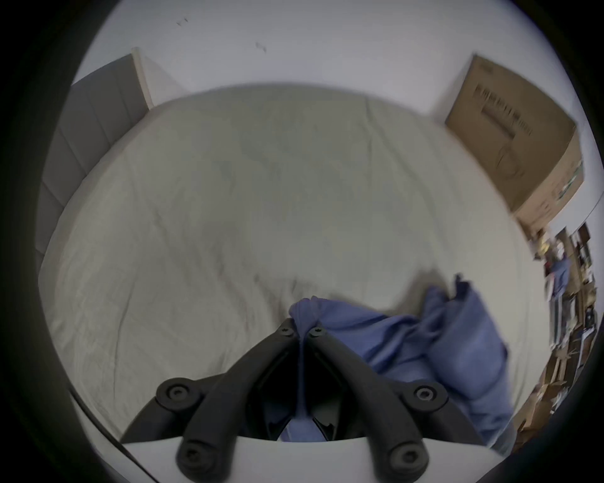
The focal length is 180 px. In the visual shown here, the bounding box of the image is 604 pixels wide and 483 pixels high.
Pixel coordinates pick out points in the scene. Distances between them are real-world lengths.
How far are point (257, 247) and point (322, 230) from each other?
0.08 m

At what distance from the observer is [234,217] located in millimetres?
211

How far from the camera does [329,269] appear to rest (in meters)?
0.19

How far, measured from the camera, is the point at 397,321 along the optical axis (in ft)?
0.55

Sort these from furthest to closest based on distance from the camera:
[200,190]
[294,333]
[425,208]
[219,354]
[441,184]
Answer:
[441,184] → [425,208] → [200,190] → [219,354] → [294,333]

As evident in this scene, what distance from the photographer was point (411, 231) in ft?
0.76

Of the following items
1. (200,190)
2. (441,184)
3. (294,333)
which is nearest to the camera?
(294,333)

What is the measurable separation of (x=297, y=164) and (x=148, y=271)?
0.867 ft

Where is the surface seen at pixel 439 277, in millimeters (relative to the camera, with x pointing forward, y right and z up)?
(200, 193, -50)

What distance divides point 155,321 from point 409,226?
13.84 inches

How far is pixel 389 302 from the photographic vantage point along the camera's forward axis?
0.18 meters

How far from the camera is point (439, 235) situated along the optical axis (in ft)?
0.77

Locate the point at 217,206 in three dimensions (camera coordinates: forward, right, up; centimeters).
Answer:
(21.7, -11.3, 4.8)

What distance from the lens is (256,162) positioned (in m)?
0.26

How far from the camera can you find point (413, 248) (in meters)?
0.22

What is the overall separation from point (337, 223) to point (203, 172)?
22.4 centimetres

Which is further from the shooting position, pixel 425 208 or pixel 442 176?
pixel 442 176

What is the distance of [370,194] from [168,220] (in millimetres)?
296

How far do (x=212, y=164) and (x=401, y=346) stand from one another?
37.5cm

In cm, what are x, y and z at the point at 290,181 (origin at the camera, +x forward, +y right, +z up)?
(24.8, -1.7, 8.7)

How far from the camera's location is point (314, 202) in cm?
23.4

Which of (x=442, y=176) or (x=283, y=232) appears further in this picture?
(x=442, y=176)

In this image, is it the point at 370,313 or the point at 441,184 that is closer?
the point at 370,313
